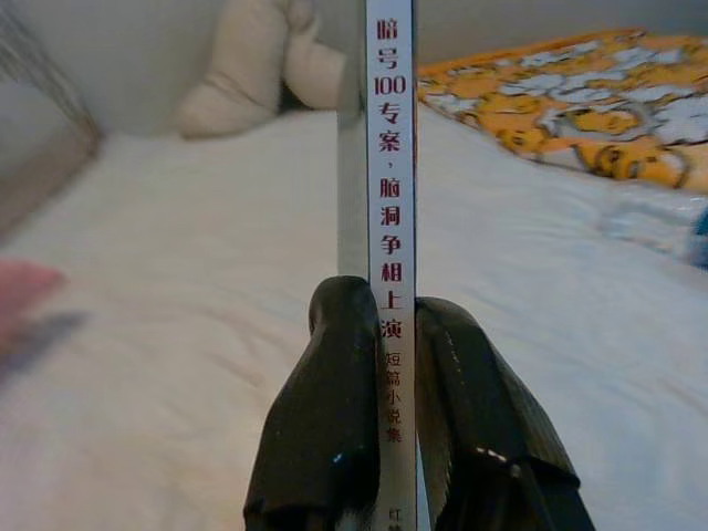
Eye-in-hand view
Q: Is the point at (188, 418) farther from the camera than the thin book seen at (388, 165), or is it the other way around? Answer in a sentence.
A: The point at (188, 418), it's more distant.
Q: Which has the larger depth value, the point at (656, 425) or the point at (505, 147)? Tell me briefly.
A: the point at (505, 147)
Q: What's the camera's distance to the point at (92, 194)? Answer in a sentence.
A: It's roughly 0.808 metres from the lens.
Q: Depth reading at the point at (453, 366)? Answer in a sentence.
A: It's about 0.070 metres away.
